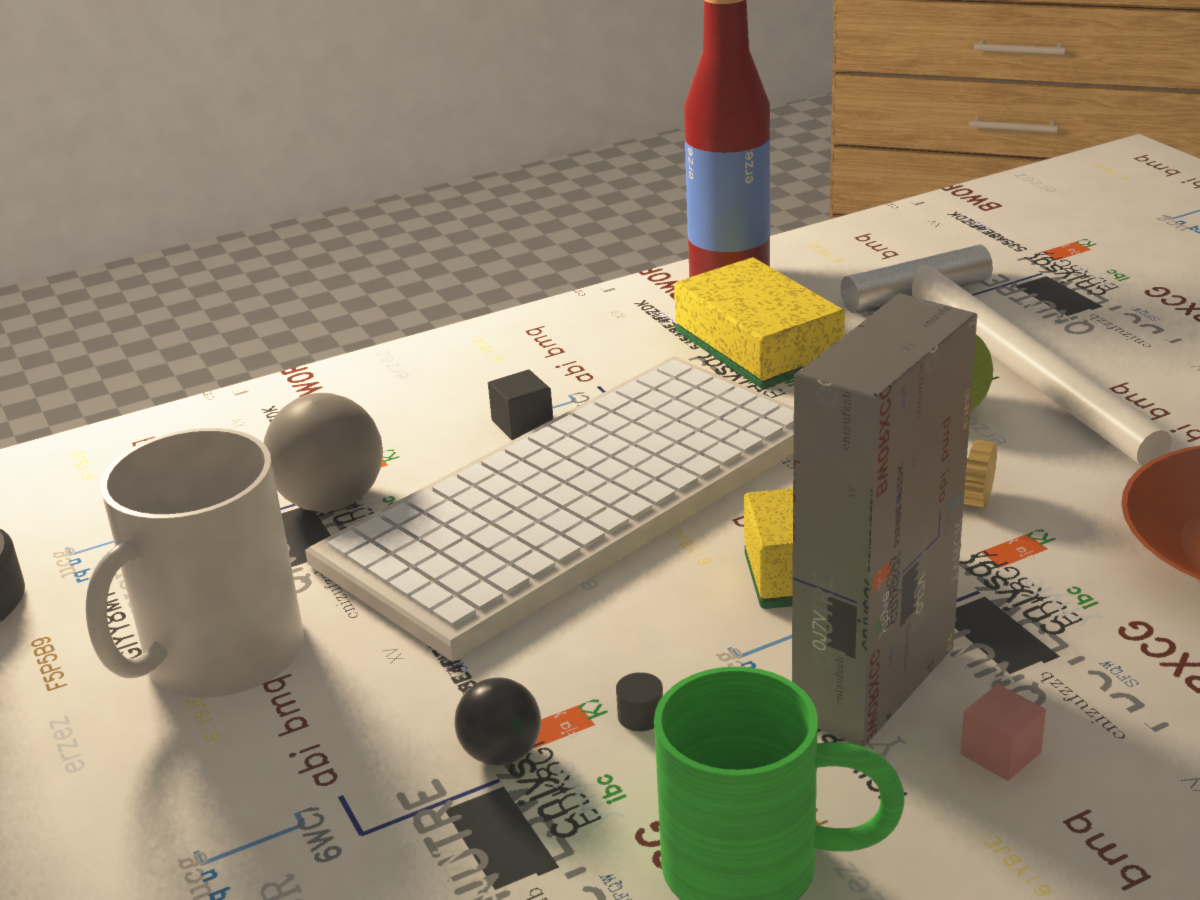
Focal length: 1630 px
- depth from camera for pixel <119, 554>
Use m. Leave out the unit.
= 0.783
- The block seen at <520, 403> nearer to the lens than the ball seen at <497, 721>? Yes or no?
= No.
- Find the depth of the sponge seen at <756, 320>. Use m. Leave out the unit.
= 1.076
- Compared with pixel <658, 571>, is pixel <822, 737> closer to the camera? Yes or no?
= Yes.
